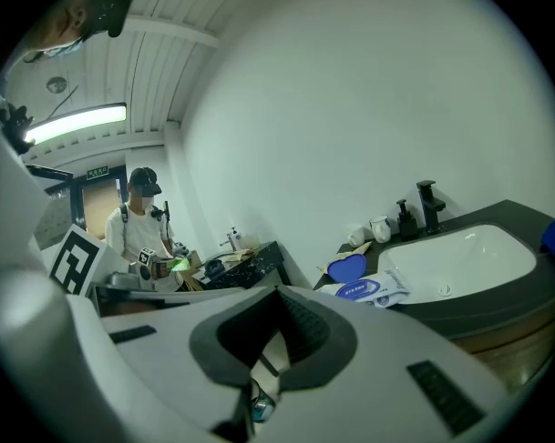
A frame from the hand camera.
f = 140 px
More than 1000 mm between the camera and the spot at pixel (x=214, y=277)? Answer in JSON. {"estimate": false}
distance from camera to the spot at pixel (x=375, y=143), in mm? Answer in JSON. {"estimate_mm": 416}
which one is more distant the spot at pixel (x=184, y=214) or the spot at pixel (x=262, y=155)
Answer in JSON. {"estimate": "spot at pixel (x=184, y=214)"}
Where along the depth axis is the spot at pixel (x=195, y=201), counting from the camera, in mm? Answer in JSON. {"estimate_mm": 1548}
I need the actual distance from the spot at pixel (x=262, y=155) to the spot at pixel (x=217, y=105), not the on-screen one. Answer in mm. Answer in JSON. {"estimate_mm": 738}
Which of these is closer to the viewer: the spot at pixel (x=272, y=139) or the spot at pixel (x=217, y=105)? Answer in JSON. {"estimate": "spot at pixel (x=272, y=139)"}
